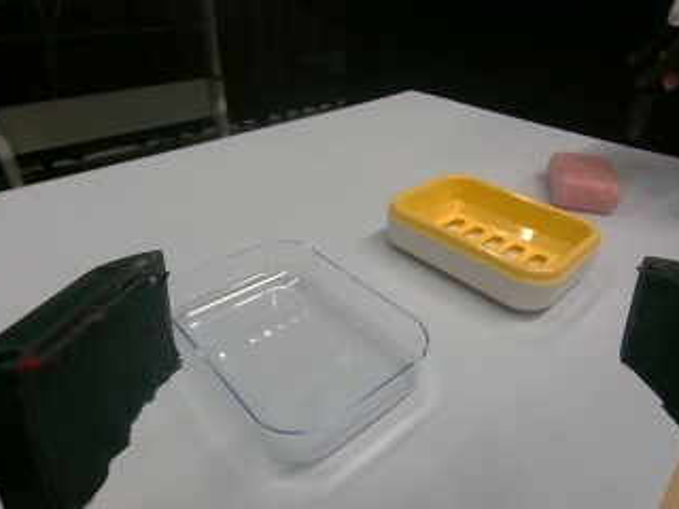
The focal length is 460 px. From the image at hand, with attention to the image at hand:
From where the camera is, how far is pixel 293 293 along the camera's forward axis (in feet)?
0.98

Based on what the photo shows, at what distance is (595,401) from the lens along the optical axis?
227 millimetres

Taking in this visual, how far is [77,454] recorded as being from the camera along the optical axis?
64 millimetres

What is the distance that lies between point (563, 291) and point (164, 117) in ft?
5.80

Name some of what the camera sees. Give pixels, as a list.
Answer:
- clear tray [296,346]

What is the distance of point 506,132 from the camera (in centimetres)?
58.7

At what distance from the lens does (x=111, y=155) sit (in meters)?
2.10

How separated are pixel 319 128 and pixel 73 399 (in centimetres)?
55.0

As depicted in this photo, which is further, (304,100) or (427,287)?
(304,100)

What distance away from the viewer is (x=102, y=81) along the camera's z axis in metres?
1.84

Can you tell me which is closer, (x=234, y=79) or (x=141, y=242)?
(x=141, y=242)

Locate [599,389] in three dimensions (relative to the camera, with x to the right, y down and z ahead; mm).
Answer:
(135, 70, 234)

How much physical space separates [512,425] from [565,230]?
16.3cm

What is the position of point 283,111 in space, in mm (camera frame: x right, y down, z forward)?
(-300, -772, 2492)

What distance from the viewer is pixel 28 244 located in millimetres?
349

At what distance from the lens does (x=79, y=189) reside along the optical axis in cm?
42.8

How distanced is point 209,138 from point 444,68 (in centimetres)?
150.2

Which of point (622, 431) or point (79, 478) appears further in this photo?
point (622, 431)
